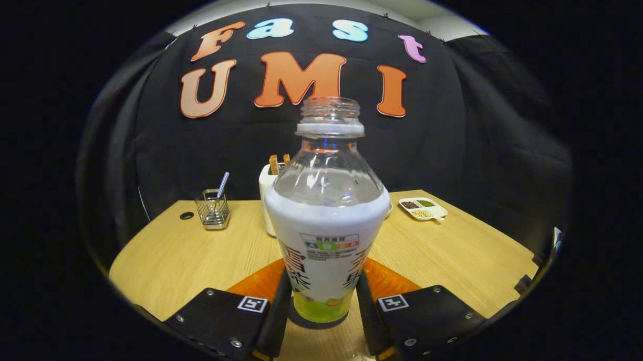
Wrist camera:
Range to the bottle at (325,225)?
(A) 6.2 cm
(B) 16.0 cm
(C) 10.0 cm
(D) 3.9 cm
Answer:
A
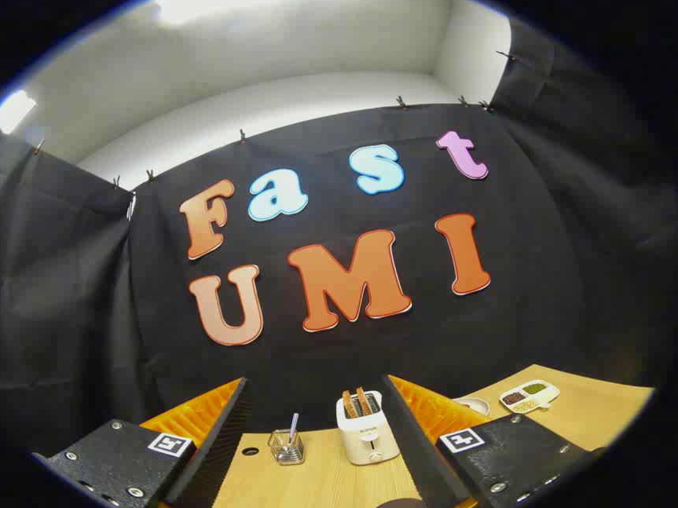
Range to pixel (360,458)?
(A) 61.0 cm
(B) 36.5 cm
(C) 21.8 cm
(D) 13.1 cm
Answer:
B
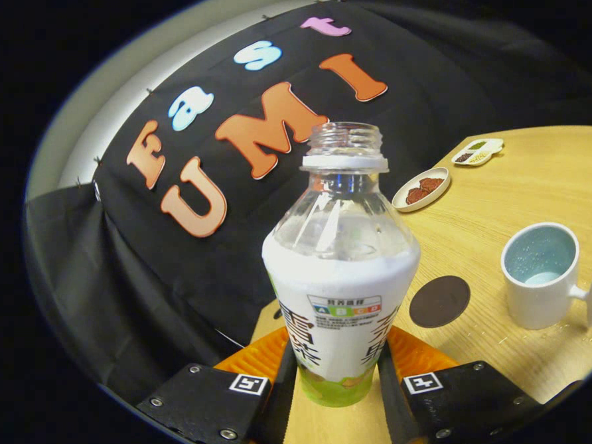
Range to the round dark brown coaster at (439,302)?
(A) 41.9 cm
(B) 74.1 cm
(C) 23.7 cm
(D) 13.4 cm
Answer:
C
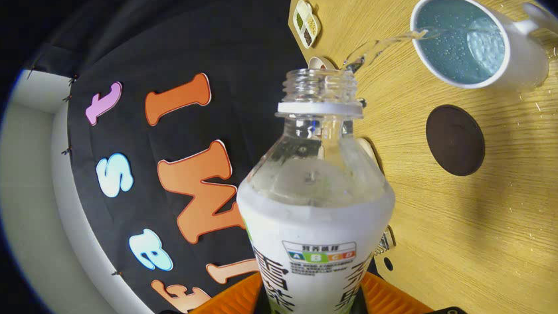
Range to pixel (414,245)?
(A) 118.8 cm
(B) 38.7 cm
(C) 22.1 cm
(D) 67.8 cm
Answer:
B
